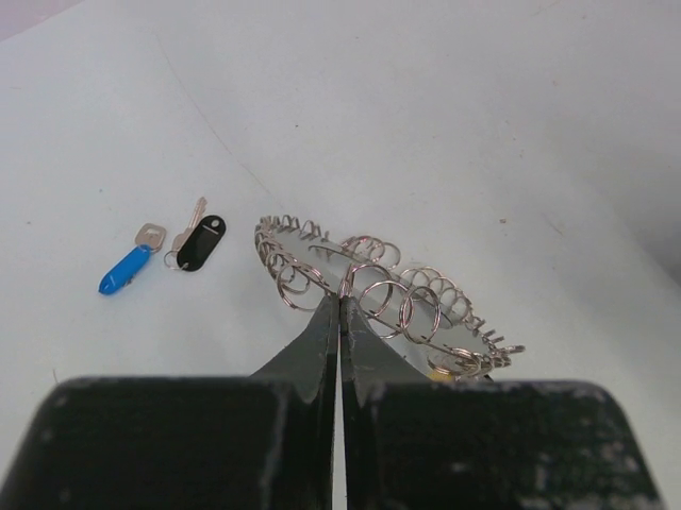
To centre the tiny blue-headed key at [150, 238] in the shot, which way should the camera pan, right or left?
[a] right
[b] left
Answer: b
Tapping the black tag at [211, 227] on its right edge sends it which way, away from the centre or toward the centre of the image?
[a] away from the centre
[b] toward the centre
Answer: a
